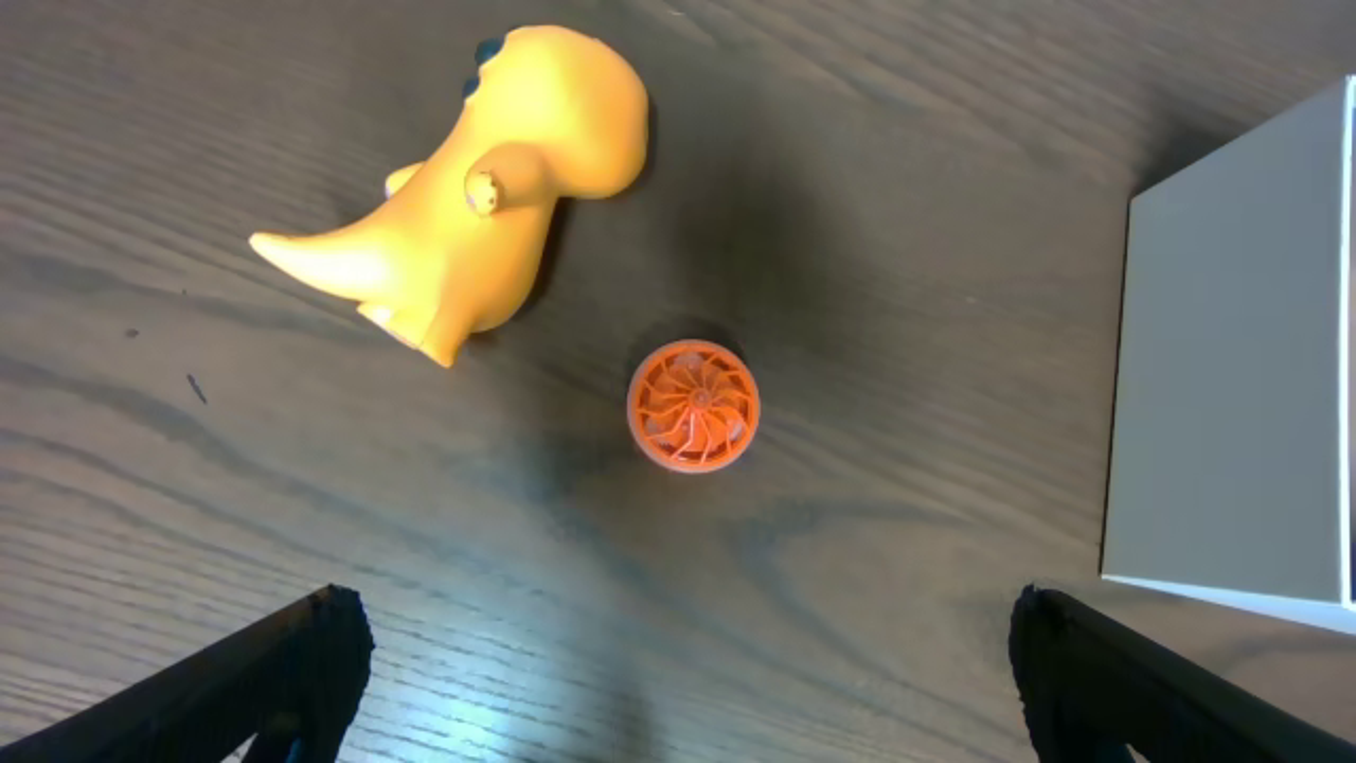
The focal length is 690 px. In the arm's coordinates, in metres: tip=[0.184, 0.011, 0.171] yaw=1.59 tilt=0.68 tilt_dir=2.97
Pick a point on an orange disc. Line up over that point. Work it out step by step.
Orange disc: at (691, 407)
Spot straight below the gripper: (611, 560)
Gap right in the image ≈ 0.027 m
Gap up in the image ≈ 0.056 m
Image right, in the arm's axes = (cos(yaw), sin(yaw)) = (cos(1.59), sin(1.59)) = (-0.019, 1.000)
Image up, in the arm's axes = (-sin(yaw), cos(yaw)) = (-1.000, -0.019)
Move = gap right × image right + gap up × image up = 0.027 × (-0.019, 1.000) + 0.056 × (-1.000, -0.019) = (-0.057, 0.026) m
Target = tip + move = (0.184, 0.011) + (-0.057, 0.026) = (0.127, 0.037) m
Distance to move = √((-0.057)² + 0.026²) = 0.063 m
Lined up already (within 0.02 m)? 0.063 ≥ 0.02, so no
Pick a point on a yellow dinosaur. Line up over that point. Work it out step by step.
Yellow dinosaur: at (477, 202)
Spot straight below the gripper: (611, 560)
Gap right in the image ≈ -0.048 m
Gap up in the image ≈ 0.109 m
Image right, in the arm's axes = (cos(yaw), sin(yaw)) = (cos(1.59), sin(1.59)) = (-0.019, 1.000)
Image up, in the arm's axes = (-sin(yaw), cos(yaw)) = (-1.000, -0.019)
Move = gap right × image right + gap up × image up = -0.048 × (-0.019, 1.000) + 0.109 × (-1.000, -0.019) = (-0.108, -0.050) m
Target = tip + move = (0.184, 0.011) + (-0.108, -0.050) = (0.076, -0.039) m
Distance to move = √((-0.108)² + (-0.050)²) = 0.119 m
Lined up already (within 0.02 m)? 0.119 ≥ 0.02, so no
